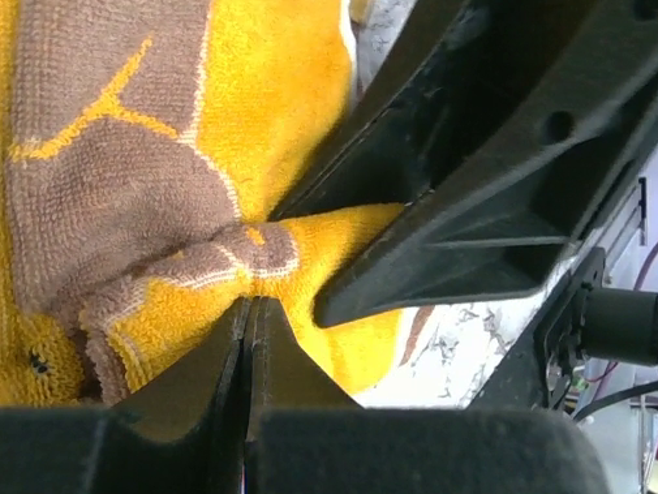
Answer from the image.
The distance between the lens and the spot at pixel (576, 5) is 15.9 centimetres.
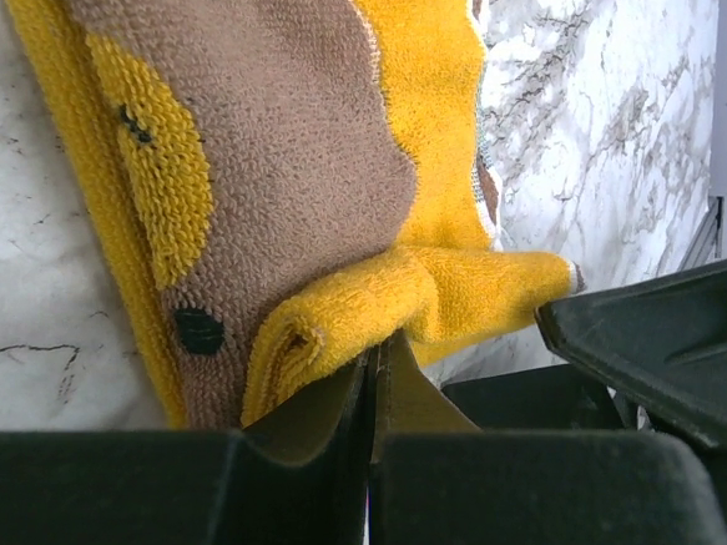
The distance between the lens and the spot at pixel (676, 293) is 15.4 centimetres.
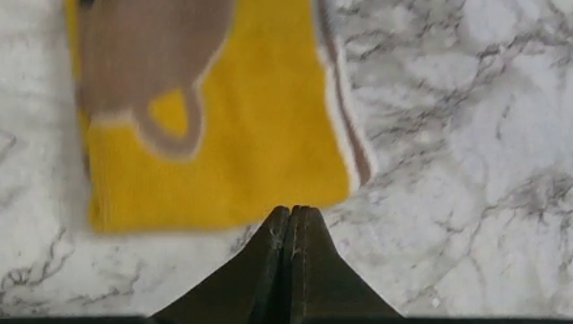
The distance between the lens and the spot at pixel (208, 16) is 24.6 centimetres.
